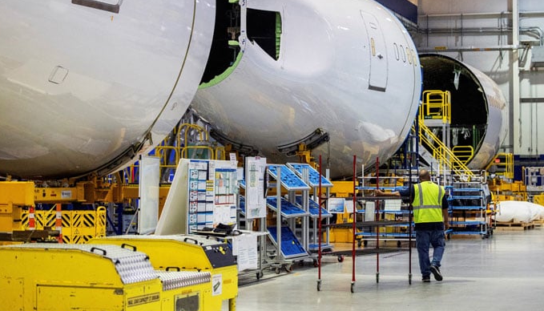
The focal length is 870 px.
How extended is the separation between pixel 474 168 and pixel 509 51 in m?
12.8

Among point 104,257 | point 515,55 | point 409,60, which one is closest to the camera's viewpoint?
point 104,257

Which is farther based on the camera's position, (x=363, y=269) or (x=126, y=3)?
(x=363, y=269)

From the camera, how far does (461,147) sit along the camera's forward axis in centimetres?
3009

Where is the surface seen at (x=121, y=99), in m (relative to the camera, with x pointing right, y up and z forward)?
(-1.55, 0.57, 9.00)

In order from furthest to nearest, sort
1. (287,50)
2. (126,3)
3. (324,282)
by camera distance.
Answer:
(287,50)
(324,282)
(126,3)

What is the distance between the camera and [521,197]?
1321 inches

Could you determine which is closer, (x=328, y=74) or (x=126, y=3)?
(x=126, y=3)

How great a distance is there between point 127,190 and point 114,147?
196cm

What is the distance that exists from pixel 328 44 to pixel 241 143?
8.05 ft

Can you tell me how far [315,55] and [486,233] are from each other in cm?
872

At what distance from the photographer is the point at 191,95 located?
10.4 metres

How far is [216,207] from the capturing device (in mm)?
12140

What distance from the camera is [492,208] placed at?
24489 mm

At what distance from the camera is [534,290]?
11594 millimetres

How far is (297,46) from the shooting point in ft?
49.8

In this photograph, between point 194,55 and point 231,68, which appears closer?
point 194,55

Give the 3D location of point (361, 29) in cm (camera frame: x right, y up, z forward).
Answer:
(168, 237, 1641)

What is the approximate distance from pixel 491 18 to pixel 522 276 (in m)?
30.4

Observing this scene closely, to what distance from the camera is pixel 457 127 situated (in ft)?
104

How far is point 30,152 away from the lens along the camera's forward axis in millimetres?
8902

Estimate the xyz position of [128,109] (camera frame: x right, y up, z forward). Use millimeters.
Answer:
(-1516, 487, 9245)

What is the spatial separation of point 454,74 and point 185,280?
2414 cm
